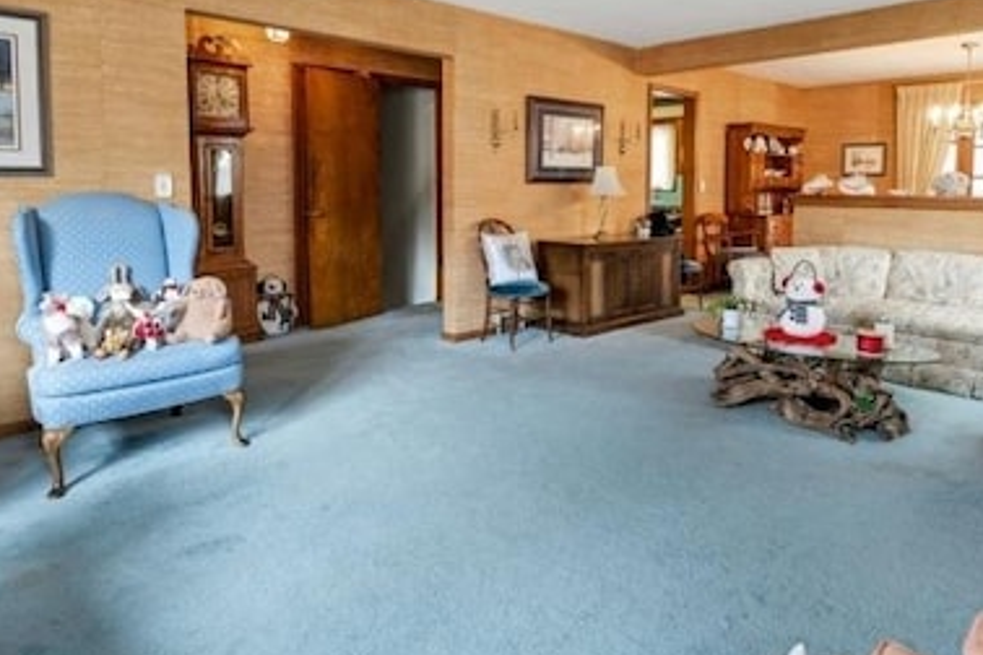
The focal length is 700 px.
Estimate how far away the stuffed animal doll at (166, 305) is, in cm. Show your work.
Opposite edges: (173, 278), (163, 340)
Actual size ≈ 29.6 cm
Size in pixels = √((173 − 163)² + (340 − 278)²) = 63 px
Depth = focal length × actual size / size in pixels = 700 × 29.6 / 63 = 328.9 cm
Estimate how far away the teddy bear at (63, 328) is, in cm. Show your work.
Opposite edges: (58, 293), (58, 363)
Actual size ≈ 29.5 cm
Size in pixels = 363 − 293 = 70 px
Depth = focal length × actual size / size in pixels = 700 × 29.5 / 70 = 295.0 cm
